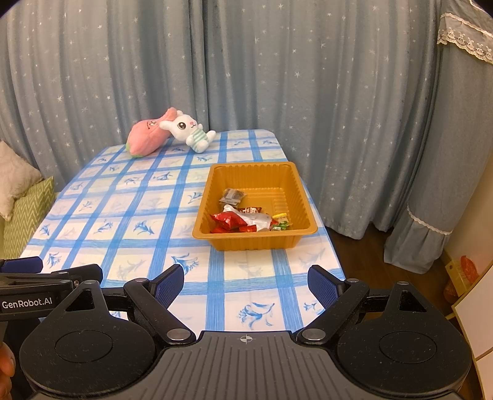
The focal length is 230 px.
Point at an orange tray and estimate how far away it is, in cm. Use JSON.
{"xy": [294, 185], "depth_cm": 50.5}
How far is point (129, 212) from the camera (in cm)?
53.5
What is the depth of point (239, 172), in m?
0.58
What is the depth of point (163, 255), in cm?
42.5
